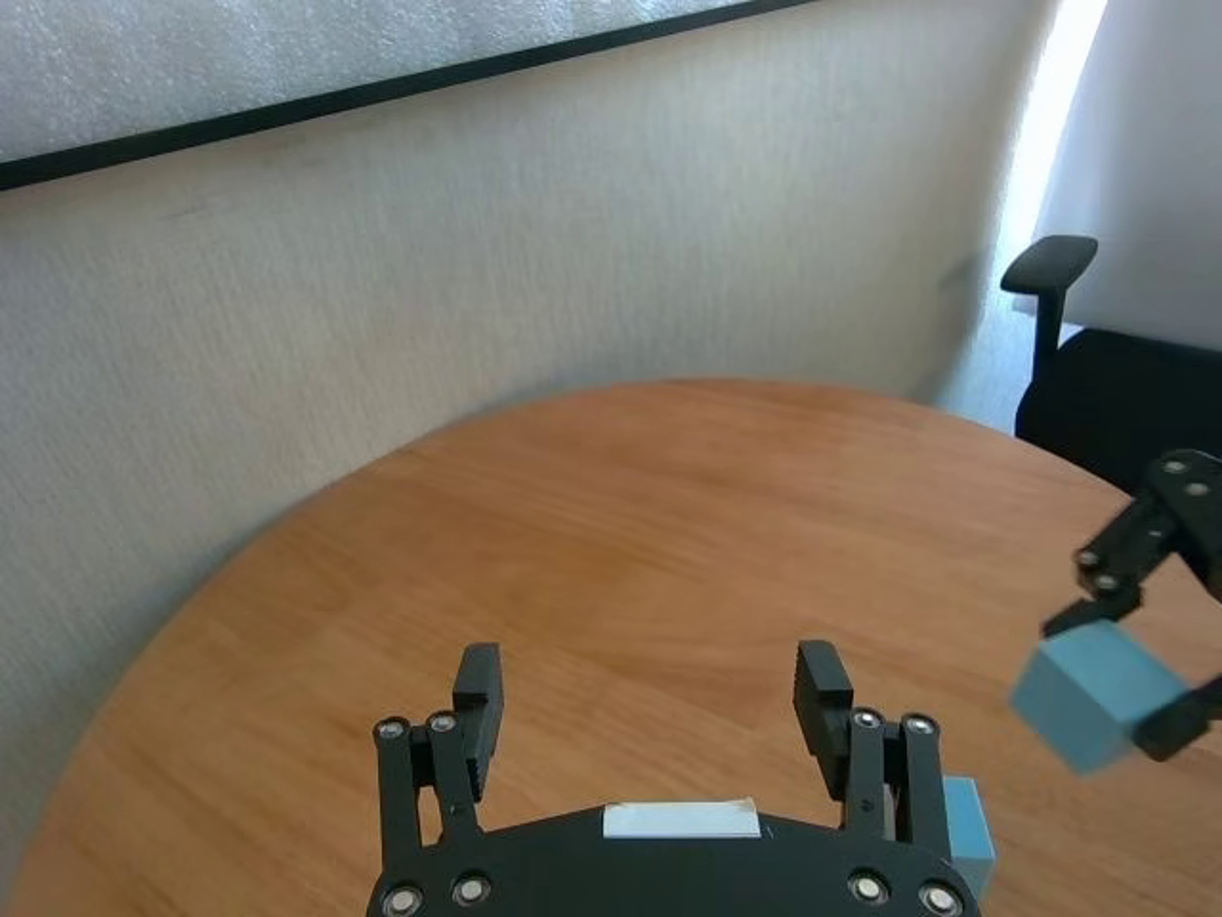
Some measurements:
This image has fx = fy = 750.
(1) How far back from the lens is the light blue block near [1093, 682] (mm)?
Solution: 220 mm
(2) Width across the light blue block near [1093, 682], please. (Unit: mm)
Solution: 41 mm
